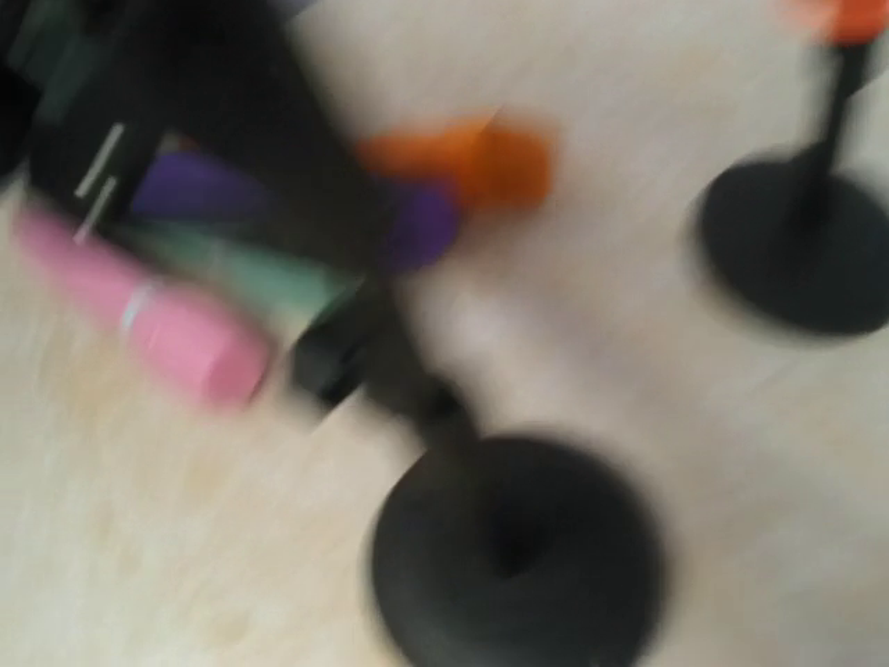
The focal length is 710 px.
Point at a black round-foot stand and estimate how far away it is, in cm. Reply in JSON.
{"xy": [572, 598], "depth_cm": 24.1}
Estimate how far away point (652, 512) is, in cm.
26.5
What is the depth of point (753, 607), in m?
0.236
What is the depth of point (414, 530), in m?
0.269
